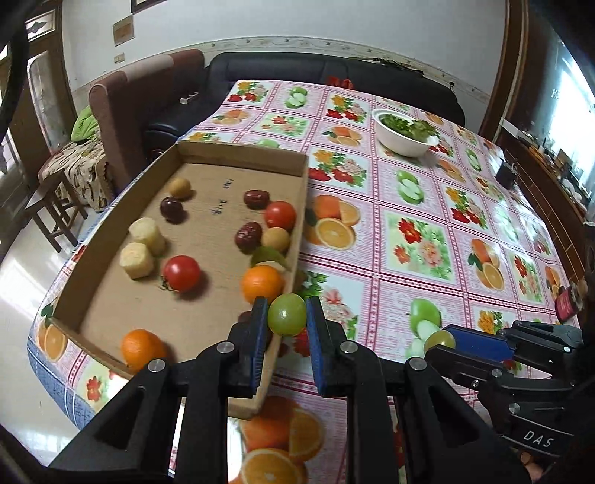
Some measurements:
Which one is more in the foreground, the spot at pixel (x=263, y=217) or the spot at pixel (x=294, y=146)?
the spot at pixel (x=263, y=217)

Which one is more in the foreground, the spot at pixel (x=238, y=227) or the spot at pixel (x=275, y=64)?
the spot at pixel (x=238, y=227)

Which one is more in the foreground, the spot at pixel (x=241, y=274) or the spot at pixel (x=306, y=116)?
the spot at pixel (x=241, y=274)

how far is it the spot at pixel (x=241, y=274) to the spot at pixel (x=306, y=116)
roughly 40.4 centimeters

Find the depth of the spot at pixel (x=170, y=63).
roughly 99.4 centimeters

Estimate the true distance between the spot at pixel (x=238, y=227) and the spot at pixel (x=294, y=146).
roughly 20.9 centimeters

